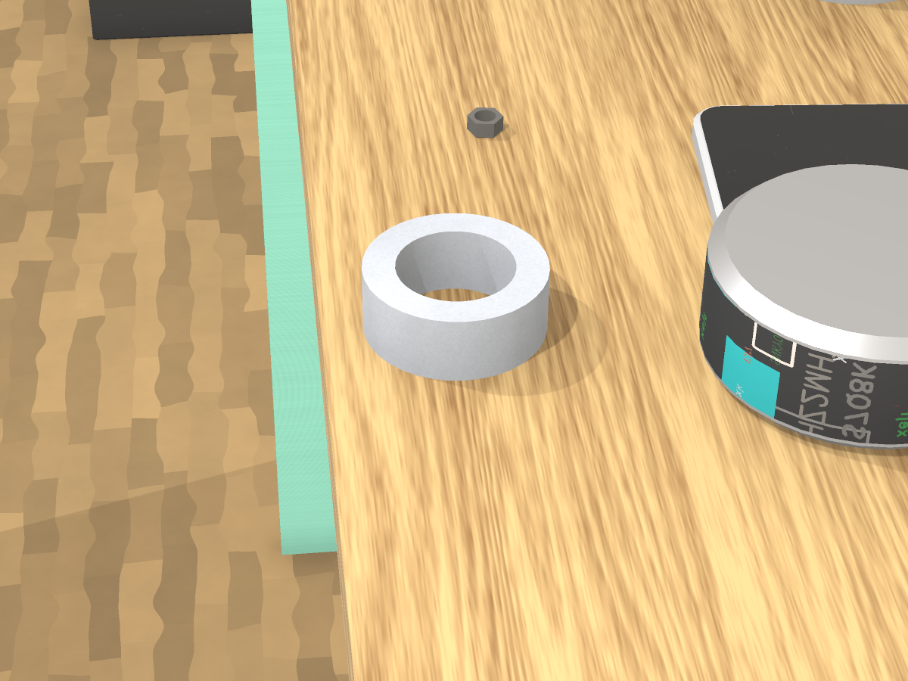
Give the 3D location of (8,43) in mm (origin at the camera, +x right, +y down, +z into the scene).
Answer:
(-558, -372, 2569)

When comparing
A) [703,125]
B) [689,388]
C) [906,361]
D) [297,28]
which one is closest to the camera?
[906,361]

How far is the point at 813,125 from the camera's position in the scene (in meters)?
0.618

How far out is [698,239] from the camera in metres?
0.584

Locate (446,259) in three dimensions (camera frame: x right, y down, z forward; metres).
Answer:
(-0.002, -0.022, 0.557)

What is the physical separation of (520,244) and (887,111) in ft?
0.476

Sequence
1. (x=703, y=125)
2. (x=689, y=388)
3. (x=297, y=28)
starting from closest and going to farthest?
(x=689, y=388), (x=703, y=125), (x=297, y=28)

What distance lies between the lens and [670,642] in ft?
1.500

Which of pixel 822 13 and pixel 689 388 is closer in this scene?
pixel 689 388

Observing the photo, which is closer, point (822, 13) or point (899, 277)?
point (899, 277)

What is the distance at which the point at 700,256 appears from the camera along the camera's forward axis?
577 millimetres

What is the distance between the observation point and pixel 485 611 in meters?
0.465

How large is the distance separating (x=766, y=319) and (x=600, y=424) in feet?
0.165

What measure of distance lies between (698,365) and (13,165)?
190.6 centimetres

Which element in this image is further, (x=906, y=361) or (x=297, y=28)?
(x=297, y=28)

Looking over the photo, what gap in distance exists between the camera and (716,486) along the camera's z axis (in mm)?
499

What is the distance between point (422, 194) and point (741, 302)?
12.8 cm

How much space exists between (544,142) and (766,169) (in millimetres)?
69

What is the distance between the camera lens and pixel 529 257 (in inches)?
21.36

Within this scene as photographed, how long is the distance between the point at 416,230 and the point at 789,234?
0.100 meters

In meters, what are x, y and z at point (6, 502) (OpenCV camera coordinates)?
(-0.412, 0.149, 1.889)

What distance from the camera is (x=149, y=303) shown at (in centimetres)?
213.6

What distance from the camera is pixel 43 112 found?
2.438 metres
